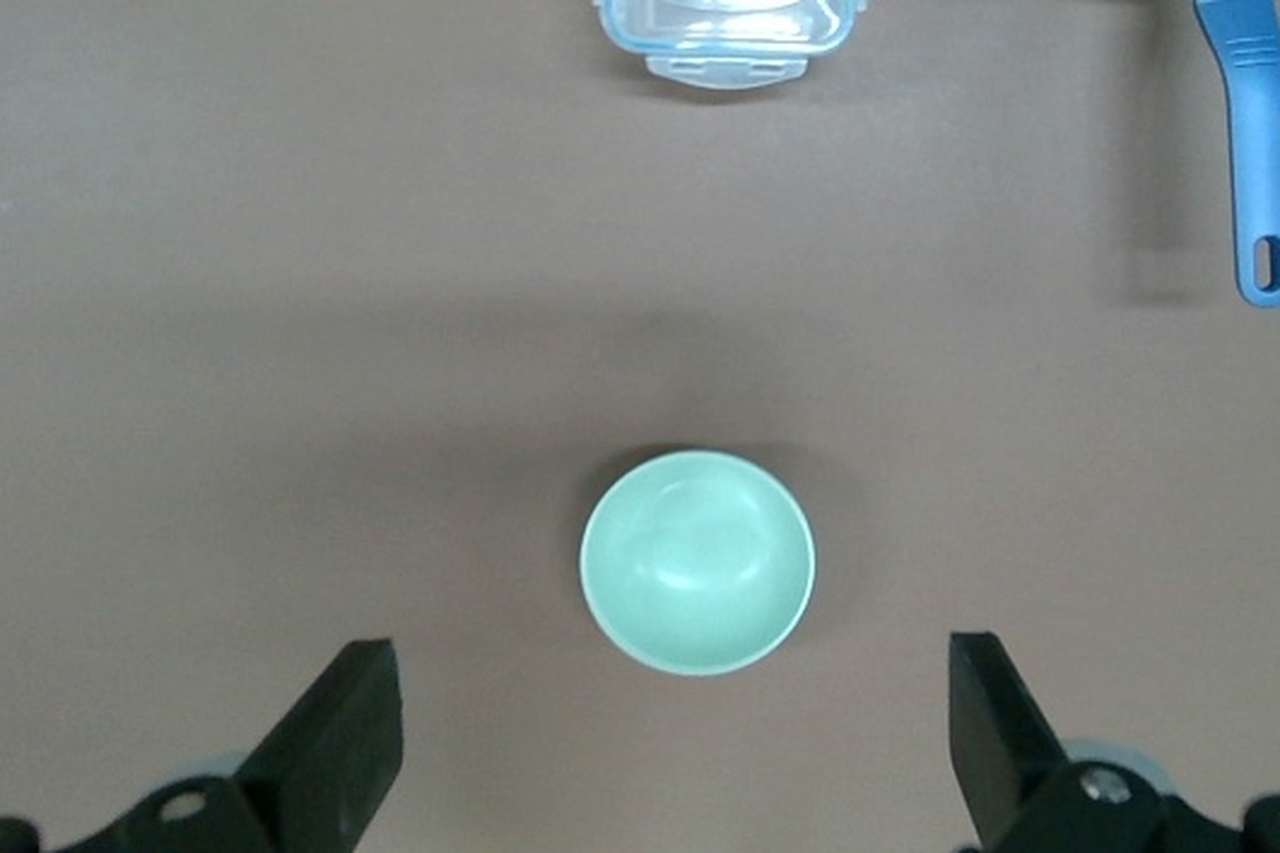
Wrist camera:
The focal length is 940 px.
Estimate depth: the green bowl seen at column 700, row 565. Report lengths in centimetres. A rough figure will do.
58 cm
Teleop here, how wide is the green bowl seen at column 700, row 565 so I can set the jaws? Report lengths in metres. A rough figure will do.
0.14 m
